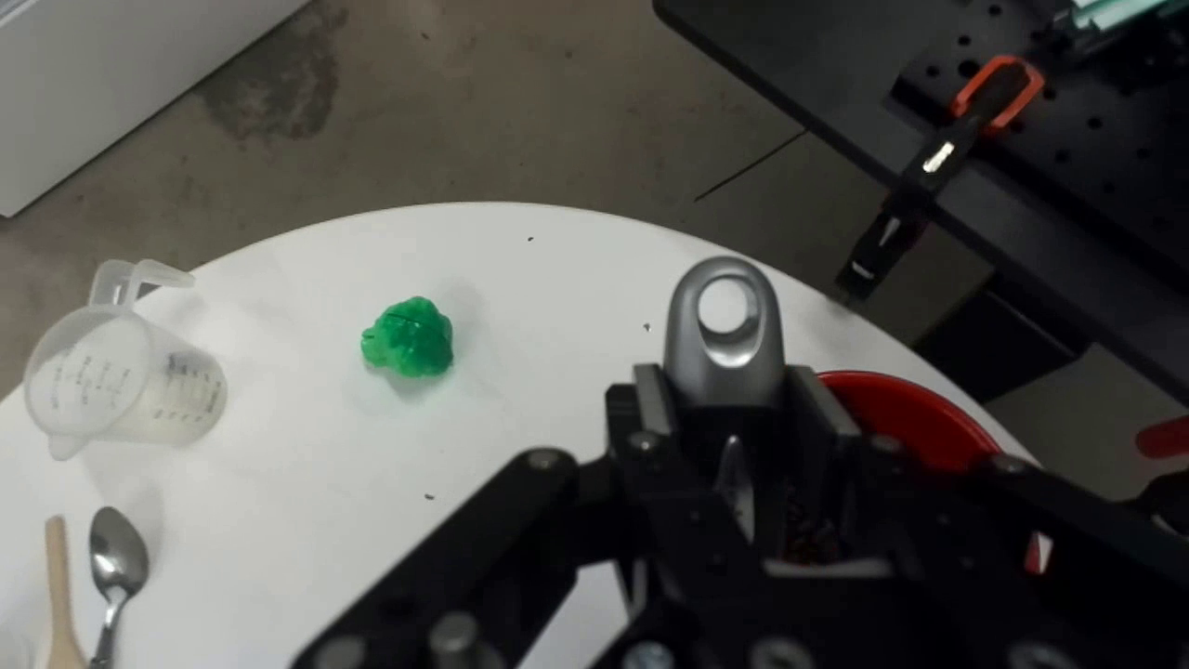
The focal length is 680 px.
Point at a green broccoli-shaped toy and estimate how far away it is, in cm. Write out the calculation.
Location: (410, 340)
Edges: (361, 338), (452, 338)
Size in pixels = 452 − 361 = 91 px
Actual size ≈ 5.8 cm
Distance = focal length × actual size / size in pixels = 680 × 5.8 / 91 = 43.3 cm
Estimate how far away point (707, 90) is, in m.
1.325
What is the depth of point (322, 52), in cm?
152.5
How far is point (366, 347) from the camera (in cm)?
44.1
